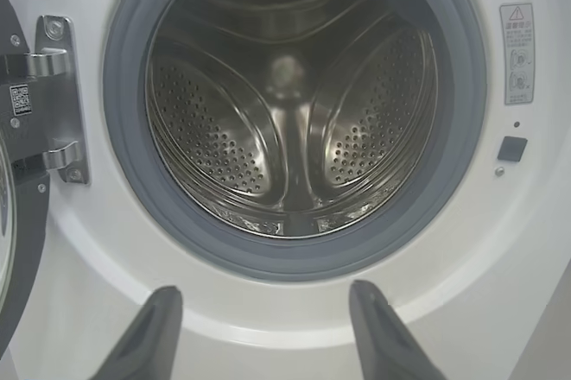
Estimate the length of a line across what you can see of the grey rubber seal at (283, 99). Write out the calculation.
Actual size ≈ 33.2 cm
Edges: (104, 99), (485, 99)
Size in pixels = 485 − 104 = 381 px
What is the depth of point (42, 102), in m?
0.330
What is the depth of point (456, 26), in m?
0.337
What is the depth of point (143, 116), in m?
0.380
